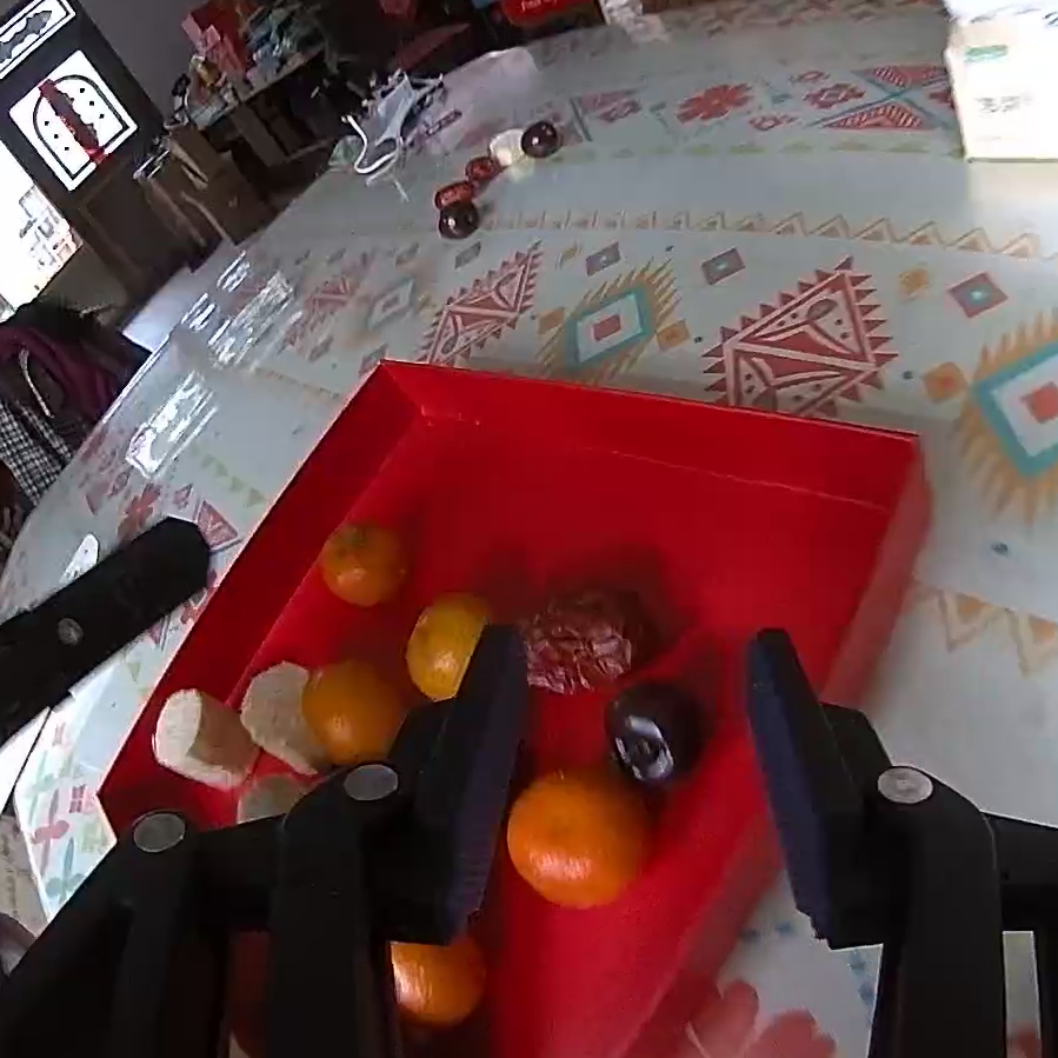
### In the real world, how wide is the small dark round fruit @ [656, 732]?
2.3 centimetres

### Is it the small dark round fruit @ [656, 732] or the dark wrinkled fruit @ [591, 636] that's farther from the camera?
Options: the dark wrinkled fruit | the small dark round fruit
the dark wrinkled fruit

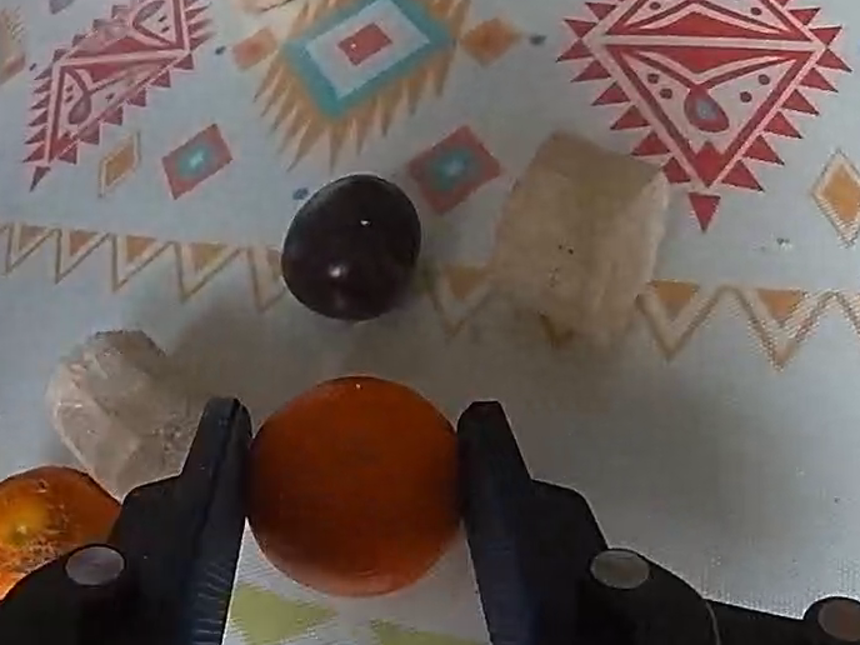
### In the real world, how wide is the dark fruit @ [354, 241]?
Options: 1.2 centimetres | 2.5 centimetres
2.5 centimetres

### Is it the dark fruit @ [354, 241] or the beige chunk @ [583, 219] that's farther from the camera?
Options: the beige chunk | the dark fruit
the dark fruit

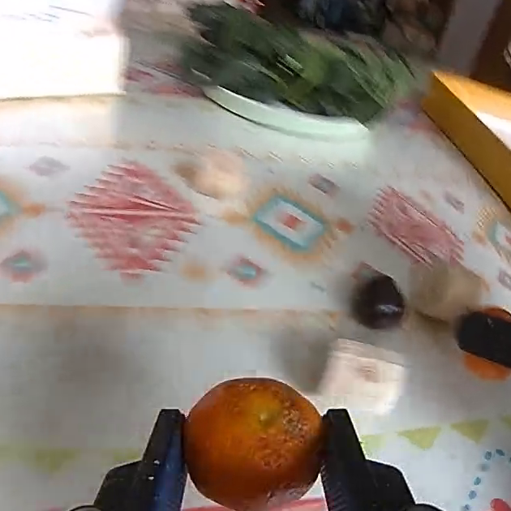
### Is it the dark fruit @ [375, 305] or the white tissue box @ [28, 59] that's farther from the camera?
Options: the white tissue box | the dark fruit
the white tissue box

